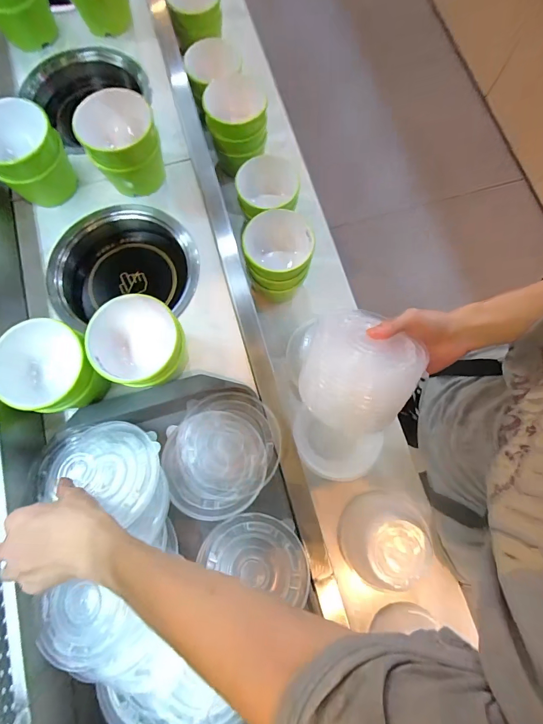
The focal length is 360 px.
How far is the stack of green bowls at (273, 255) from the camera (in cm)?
61.4
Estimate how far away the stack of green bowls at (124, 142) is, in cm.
54.8
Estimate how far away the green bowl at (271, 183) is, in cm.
64.0
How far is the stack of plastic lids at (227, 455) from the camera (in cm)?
48.3
